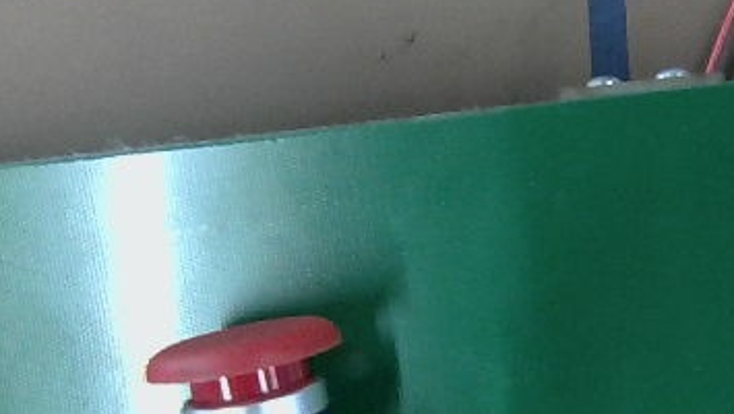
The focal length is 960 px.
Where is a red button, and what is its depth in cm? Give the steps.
Location: (242, 363)
Opposite edges: (161, 382), (339, 343)
Size in the image = √((339 − 161)² + (382 − 343)²) = 182 px
Real size ≈ 3.6 cm
Depth = focal length × real size / size in the image = 960 × 3.6 / 182 = 19.0 cm
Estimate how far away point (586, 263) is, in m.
0.204
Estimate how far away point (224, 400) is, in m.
0.188
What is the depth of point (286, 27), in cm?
27.8
